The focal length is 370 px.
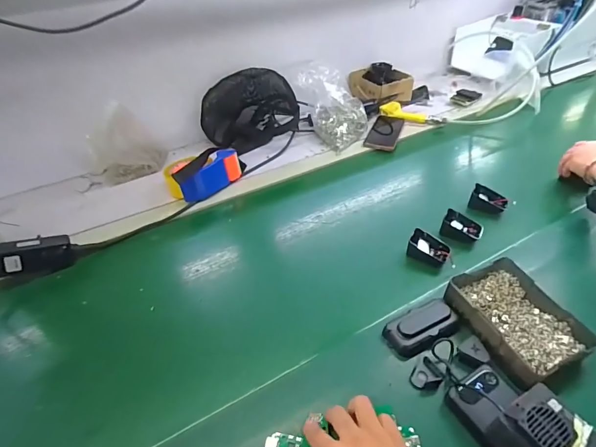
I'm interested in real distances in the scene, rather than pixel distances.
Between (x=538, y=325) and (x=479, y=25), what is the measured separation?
1.166 m

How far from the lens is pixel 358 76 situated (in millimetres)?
1107

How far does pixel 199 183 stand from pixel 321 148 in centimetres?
32.3

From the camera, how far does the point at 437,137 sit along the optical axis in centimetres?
100.7

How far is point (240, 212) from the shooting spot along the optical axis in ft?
2.810

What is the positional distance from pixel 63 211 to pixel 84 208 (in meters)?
0.054

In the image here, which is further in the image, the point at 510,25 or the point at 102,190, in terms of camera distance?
the point at 510,25

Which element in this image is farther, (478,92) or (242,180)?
(478,92)

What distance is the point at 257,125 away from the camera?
40.88 inches

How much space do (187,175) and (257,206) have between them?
0.188 m

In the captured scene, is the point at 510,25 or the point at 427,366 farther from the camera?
the point at 510,25

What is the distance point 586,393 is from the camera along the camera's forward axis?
19.02 inches

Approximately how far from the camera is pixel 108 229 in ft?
2.338

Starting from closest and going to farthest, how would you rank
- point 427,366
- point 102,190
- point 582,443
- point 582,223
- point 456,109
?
point 582,443
point 427,366
point 582,223
point 102,190
point 456,109

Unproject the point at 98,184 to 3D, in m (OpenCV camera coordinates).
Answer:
(-0.492, -0.096, 0.910)

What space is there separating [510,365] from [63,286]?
2.395ft

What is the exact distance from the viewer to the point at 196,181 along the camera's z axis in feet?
2.525

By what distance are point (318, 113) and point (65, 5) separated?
1.859 ft

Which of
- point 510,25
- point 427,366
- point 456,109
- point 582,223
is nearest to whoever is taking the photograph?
point 427,366

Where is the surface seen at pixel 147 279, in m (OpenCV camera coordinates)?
(-0.330, 0.124, 0.807)

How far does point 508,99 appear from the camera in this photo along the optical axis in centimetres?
109.6

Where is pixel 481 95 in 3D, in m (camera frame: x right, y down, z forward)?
(0.567, -0.396, 1.141)

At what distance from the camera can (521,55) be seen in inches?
40.83
